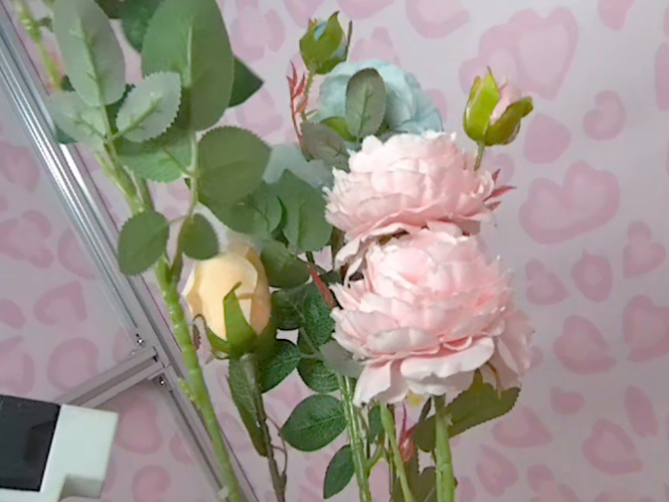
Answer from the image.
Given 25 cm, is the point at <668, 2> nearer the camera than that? no
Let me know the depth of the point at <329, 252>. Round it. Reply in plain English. Roughly 41 cm from the viewpoint.
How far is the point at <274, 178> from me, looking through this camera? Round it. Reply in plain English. Maybe 38 cm.
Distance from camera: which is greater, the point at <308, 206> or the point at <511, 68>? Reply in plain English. The point at <511, 68>, by depth.
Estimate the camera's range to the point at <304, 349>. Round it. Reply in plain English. Around 40 cm.
